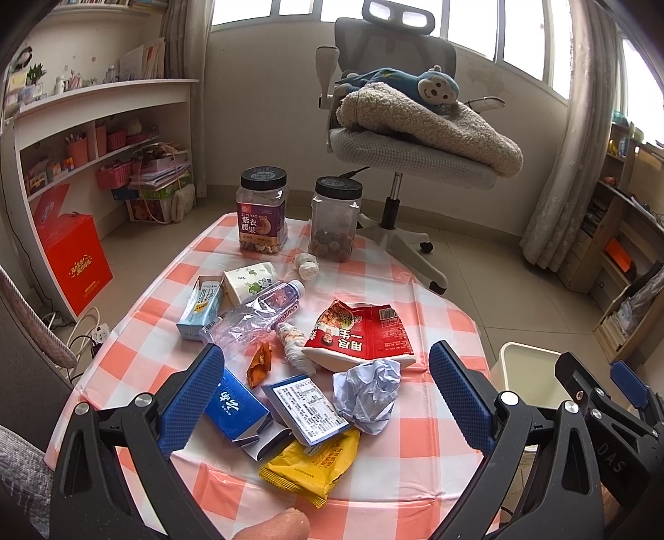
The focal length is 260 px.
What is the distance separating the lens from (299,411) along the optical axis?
0.248m

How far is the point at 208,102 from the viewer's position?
1.037 meters

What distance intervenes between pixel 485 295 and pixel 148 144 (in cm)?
186.1

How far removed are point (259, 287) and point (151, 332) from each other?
0.200m

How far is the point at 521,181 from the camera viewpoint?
111.6cm

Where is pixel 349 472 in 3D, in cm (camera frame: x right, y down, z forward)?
(2.5, 22.0, 22.2)

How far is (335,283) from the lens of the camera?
0.483 metres

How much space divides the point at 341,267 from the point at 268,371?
0.272 m

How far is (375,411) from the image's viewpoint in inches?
9.38

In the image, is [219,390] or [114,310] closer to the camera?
[219,390]

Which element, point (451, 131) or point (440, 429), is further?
point (451, 131)

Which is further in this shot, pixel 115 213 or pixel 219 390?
pixel 115 213

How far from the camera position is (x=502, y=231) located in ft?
4.336

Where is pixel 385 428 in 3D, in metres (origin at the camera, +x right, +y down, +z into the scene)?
(0.073, 0.190, 0.270)

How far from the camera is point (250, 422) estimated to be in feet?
0.746

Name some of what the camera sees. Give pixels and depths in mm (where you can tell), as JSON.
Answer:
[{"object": "crumpled paper ball", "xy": [367, 394], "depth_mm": 244}, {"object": "labelled box", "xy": [309, 407], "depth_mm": 257}, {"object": "red snack bag", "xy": [359, 336], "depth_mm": 343}, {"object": "yellow wrapper", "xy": [316, 459], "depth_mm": 218}, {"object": "red box", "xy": [77, 266]}, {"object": "red-and-white checked cloth", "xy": [440, 320], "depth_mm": 429}]

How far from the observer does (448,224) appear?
1.368 m

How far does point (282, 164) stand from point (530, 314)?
144.1 centimetres
